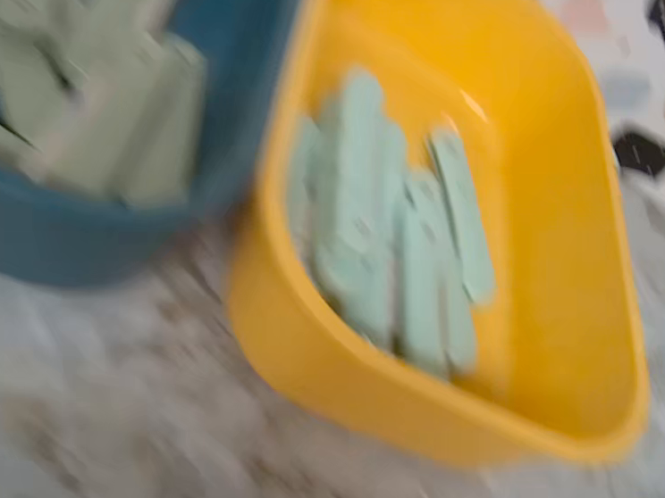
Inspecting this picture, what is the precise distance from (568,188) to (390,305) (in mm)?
121

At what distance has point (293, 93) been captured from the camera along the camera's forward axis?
199mm

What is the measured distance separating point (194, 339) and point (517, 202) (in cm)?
20.2

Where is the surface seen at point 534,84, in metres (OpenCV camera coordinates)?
(0.111, -0.083, 0.349)

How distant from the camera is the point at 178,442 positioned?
0.19 m

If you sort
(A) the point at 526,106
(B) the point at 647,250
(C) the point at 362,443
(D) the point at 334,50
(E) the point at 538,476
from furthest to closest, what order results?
(B) the point at 647,250
(A) the point at 526,106
(D) the point at 334,50
(E) the point at 538,476
(C) the point at 362,443

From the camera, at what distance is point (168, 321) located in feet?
0.69

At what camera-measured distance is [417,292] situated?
0.840 ft

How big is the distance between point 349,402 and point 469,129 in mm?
218

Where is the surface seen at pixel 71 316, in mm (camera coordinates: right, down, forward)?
(-86, 21, 192)

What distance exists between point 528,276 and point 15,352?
229mm

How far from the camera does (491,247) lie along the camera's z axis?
323 millimetres

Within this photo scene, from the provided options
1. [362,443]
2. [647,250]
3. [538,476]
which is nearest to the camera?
[362,443]

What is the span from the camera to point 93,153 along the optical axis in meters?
0.20

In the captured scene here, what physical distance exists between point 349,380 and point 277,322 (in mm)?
27

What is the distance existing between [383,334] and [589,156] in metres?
0.14

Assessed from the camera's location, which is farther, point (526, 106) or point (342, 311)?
point (526, 106)

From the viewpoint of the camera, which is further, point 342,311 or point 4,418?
point 342,311

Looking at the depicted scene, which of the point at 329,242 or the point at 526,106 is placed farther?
the point at 526,106

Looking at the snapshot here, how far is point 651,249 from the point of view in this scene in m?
0.43

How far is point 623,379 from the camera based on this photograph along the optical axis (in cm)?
22.8

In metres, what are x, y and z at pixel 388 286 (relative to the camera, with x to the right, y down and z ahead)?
(0.022, 0.015, 0.245)

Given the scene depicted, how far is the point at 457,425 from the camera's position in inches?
7.42
